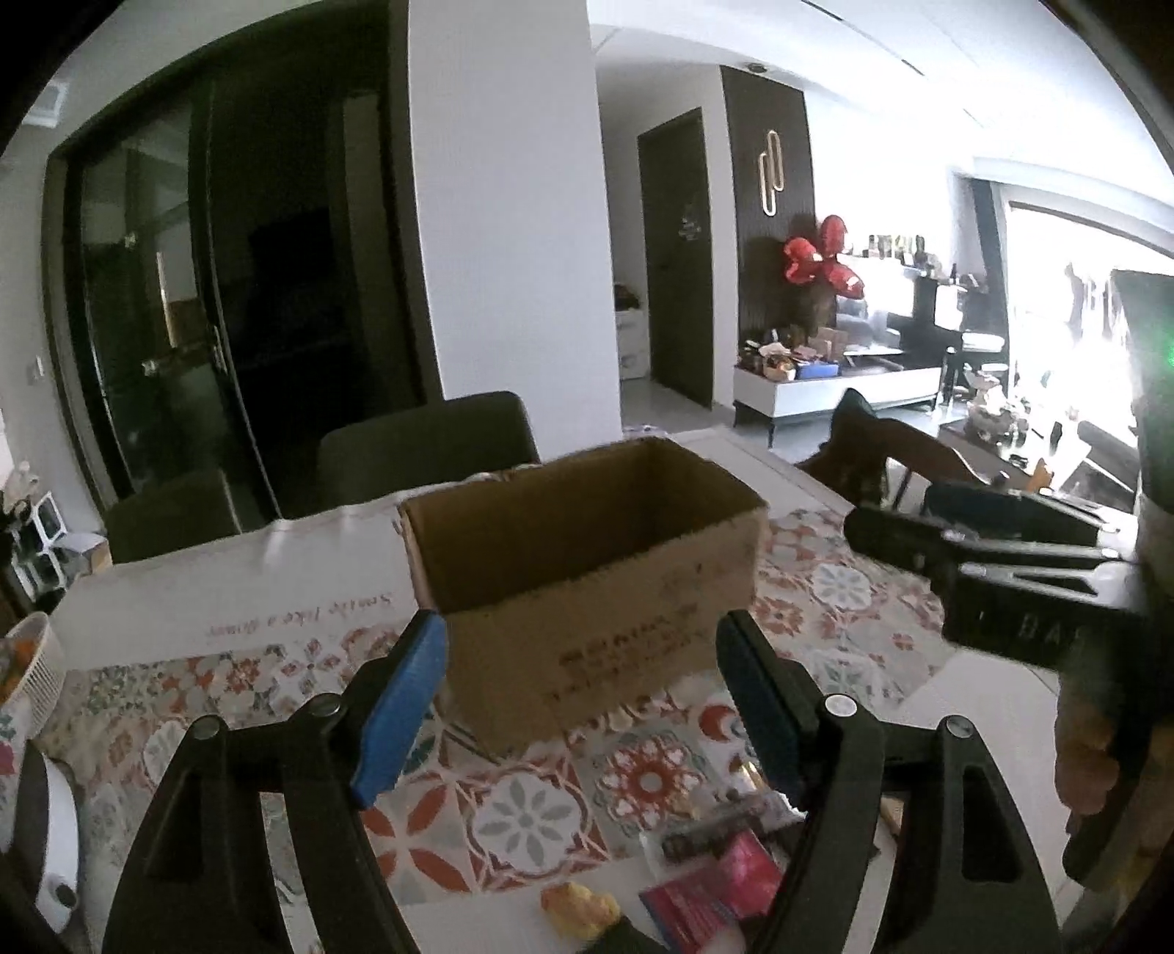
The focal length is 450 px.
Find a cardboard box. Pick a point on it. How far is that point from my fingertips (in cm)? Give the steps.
Where the fingertips would meet: at (580, 616), depth ≈ 13.1 cm
Cardboard box: at (601, 597), depth ≈ 25.2 cm
Ahead = object depth - fingertip depth = 25.2 - 13.1 = 12.1 cm
Right of the fingertips ≈ 1.1 cm
Down from the fingertips ≈ 2.1 cm
Distance = √(ahead² + right² + down²) = √(12.1² + 1.1² + 2.1²) = 12.3 cm
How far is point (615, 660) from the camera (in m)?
0.29
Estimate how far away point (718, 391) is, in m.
2.82
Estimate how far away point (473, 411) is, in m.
0.72
